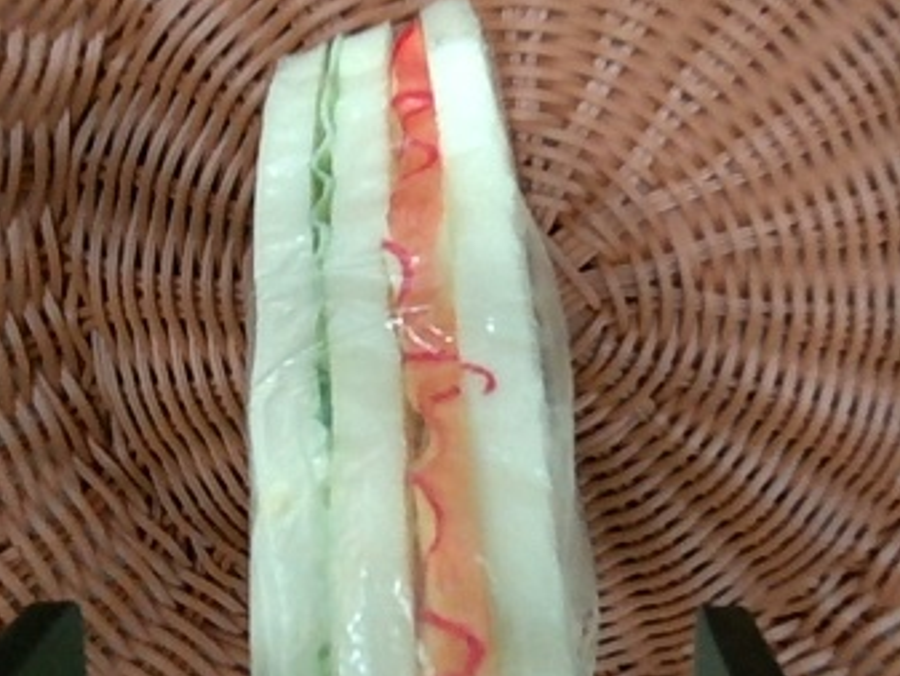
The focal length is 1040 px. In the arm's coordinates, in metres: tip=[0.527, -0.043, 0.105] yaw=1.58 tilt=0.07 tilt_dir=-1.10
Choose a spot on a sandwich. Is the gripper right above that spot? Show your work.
Sandwich: pixel (417, 439)
Where the gripper would land: (397, 620)
Gap right in the picture: about 0.003 m
Gap up in the picture: about 0.027 m
Picture right, in the arm's axes = (cos(yaw), sin(yaw)) = (cos(1.58), sin(1.58)) = (-0.009, 1.000)
Picture up, in the arm's axes = (-sin(yaw), cos(yaw)) = (-1.000, -0.009)
Move = gap right * picture right + gap up * picture up = 0.003 * (-0.009, 1.000) + 0.027 * (-1.000, -0.009) = (-0.027, 0.003) m
Goal = tip + move = (0.527, -0.043) + (-0.027, 0.003) = (0.500, -0.040) m
Length of the move = sqrt((-0.027)^2 + 0.003^2) = 0.027 m
Lined up (within 0.02 m)? 0.027 >= 0.02, so no
